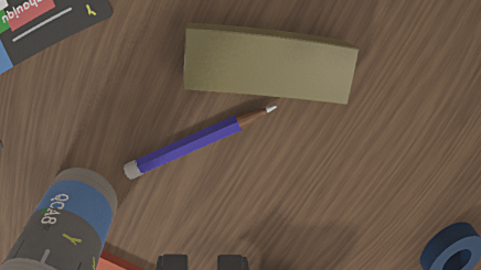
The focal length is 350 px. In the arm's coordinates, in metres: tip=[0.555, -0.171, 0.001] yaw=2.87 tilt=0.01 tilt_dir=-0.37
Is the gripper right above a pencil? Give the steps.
Pencil: pixel (193, 142)
Spot straight below the gripper: (205, 151)
Gap right in the picture ≈ -0.007 m
Gap up in the picture ≈ 0.010 m
Picture right, in the arm's axes = (cos(yaw), sin(yaw)) = (cos(2.87), sin(2.87)) = (-0.963, 0.268)
Picture up, in the arm's axes = (-sin(yaw), cos(yaw)) = (-0.268, -0.963)
Move = gap right · picture right + gap up · picture up = -0.007 · (-0.963, 0.268) + 0.010 · (-0.268, -0.963) = (0.004, -0.012) m
Target = tip + move = (0.555, -0.171) + (0.004, -0.012) = (0.559, -0.183) m
Distance to move = √(0.004² + (-0.012)²) = 0.013 m
Lined up (within 0.02 m)? 0.013 < 0.02, so yes
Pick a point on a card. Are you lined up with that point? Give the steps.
Card: pixel (38, 2)
Spot straight below the gripper: (205, 151)
Gap right in the picture ≈ -0.093 m
Gap up in the picture ≈ 0.093 m
Picture right, in the arm's axes = (cos(yaw), sin(yaw)) = (cos(2.87), sin(2.87)) = (-0.963, 0.268)
Picture up, in the arm's axes = (-sin(yaw), cos(yaw)) = (-0.268, -0.963)
Move = gap right · picture right + gap up · picture up = -0.093 · (-0.963, 0.268) + 0.093 · (-0.268, -0.963) = (0.065, -0.114) m
Target = tip + move = (0.555, -0.171) + (0.065, -0.114) = (0.620, -0.285) m
Distance to move = √(0.065² + (-0.114)²) = 0.131 m
Lined up (within 0.02 m)? 0.131 ≥ 0.02, so no
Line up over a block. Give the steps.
Block: pixel (268, 63)
Spot straight below the gripper: (205, 151)
Gap right in the picture ≈ 0.030 m
Gap up in the picture ≈ 0.061 m
Picture right, in the arm's axes = (cos(yaw), sin(yaw)) = (cos(2.87), sin(2.87)) = (-0.963, 0.268)
Picture up, in the arm's axes = (-sin(yaw), cos(yaw)) = (-0.268, -0.963)
Move = gap right · picture right + gap up · picture up = 0.030 · (-0.963, 0.268) + 0.061 · (-0.268, -0.963) = (-0.045, -0.051) m
Target = tip + move = (0.555, -0.171) + (-0.045, -0.051) = (0.510, -0.222) m
Distance to move = √((-0.045)² + (-0.051)²) = 0.068 m
Lined up before the move (within 0.02 m)? 0.068 ≥ 0.02, so no
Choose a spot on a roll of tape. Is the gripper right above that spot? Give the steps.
Roll of tape: pixel (448, 246)
Spot straight below the gripper: (205, 151)
Gap right in the picture ≈ 0.200 m
Gap up in the picture ≈ -0.073 m
Picture right, in the arm's axes = (cos(yaw), sin(yaw)) = (cos(2.87), sin(2.87)) = (-0.963, 0.268)
Picture up, in the arm's axes = (-sin(yaw), cos(yaw)) = (-0.268, -0.963)
Move = gap right · picture right + gap up · picture up = 0.200 · (-0.963, 0.268) + (-0.073) · (-0.268, -0.963) = (-0.173, 0.124) m
Target = tip + move = (0.555, -0.171) + (-0.173, 0.124) = (0.382, -0.047) m
Distance to move = √((-0.173)² + 0.124²) = 0.213 m
Lined up (within 0.02 m)? 0.213 ≥ 0.02, so no
